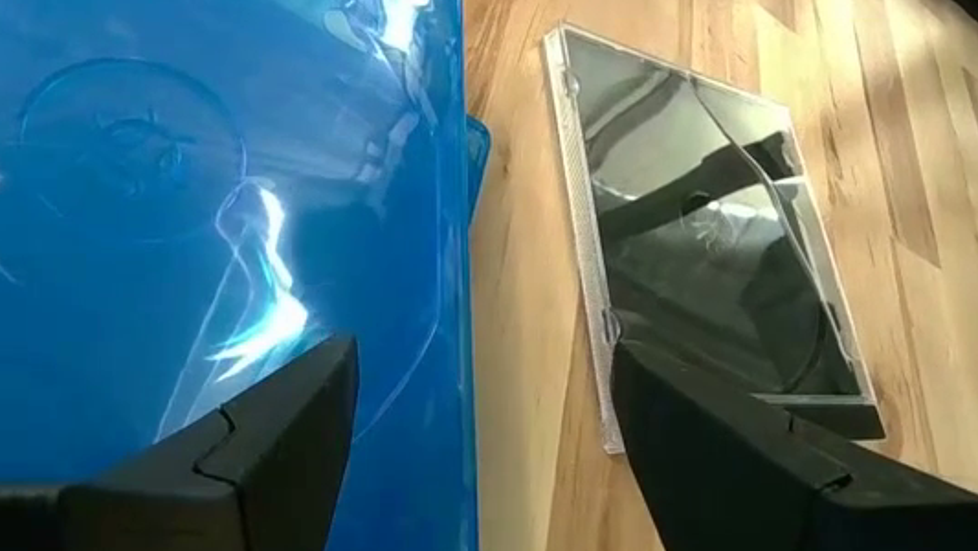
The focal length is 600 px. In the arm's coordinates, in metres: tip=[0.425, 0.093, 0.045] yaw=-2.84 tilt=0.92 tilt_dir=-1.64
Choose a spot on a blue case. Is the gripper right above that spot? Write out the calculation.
Blue case: pixel (158, 120)
Spot straight below the gripper: (428, 408)
Offset right in the image ≈ -0.068 m
Offset up in the image ≈ 0.054 m
Image right, in the arm's axes = (cos(yaw), sin(yaw)) = (cos(-2.84), sin(-2.84)) = (-0.955, -0.297)
Image up, in the arm's axes = (-sin(yaw), cos(yaw)) = (0.297, -0.955)
Move = offset right · image right + offset up · image up = -0.068 · (-0.955, -0.297) + 0.054 · (0.297, -0.955) = (0.081, -0.031) m
Goal = tip + move = (0.425, 0.093) + (0.081, -0.031) = (0.506, 0.062) m
Distance to move = √(0.081² + (-0.031)²) = 0.087 m
Lined up (within 0.02 m)? 0.087 ≥ 0.02, so no
